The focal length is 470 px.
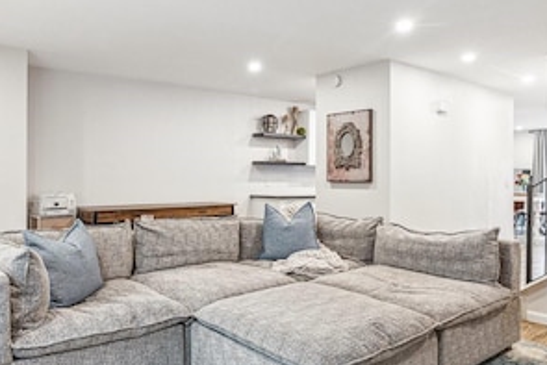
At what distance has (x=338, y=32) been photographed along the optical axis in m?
4.00

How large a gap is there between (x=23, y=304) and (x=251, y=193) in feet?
16.6

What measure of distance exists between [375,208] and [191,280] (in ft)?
8.15

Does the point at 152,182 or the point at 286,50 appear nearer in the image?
the point at 286,50

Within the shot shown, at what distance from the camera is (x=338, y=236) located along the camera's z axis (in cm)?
410

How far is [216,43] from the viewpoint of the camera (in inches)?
169

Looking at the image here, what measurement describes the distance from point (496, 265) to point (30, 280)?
112 inches

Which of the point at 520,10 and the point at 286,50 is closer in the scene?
the point at 520,10

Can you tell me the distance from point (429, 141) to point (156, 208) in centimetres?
324

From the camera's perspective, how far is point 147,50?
449cm

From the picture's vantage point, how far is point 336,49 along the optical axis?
4532 millimetres

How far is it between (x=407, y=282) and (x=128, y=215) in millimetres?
3479

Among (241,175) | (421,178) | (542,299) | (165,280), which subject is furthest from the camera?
(241,175)

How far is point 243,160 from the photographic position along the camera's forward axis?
7102 mm

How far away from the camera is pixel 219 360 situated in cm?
257

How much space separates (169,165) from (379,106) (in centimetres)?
284

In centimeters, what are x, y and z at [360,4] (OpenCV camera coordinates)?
(58, -124, 336)

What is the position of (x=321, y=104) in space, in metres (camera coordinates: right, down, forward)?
(0.53, -0.91, 5.61)

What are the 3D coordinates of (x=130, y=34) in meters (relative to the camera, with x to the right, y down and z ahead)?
(-1.23, -1.26, 3.94)

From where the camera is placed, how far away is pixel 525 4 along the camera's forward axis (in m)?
3.43

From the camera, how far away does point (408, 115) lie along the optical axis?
201 inches

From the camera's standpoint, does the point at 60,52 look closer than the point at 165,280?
No

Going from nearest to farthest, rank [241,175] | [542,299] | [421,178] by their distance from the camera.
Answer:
[542,299] → [421,178] → [241,175]
